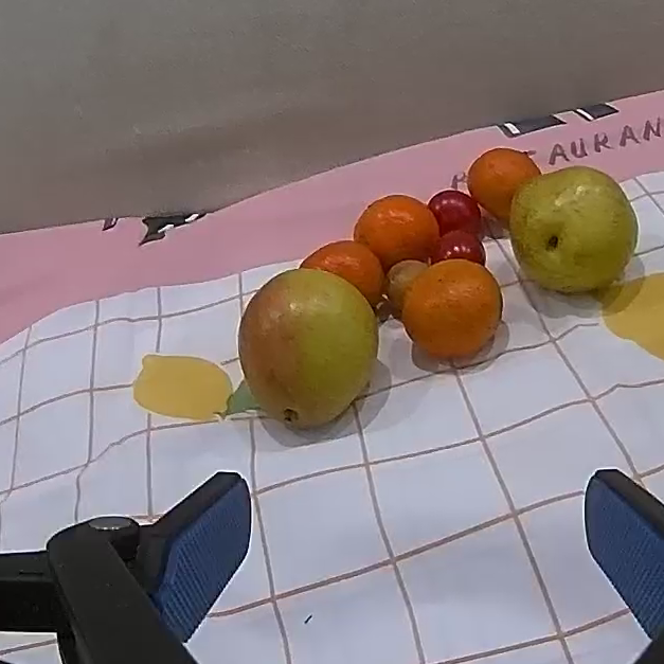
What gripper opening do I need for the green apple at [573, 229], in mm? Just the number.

61

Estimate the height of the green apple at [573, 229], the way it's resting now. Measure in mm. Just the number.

54

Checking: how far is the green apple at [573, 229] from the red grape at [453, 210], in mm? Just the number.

94

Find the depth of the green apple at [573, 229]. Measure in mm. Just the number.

360

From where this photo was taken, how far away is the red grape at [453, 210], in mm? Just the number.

436

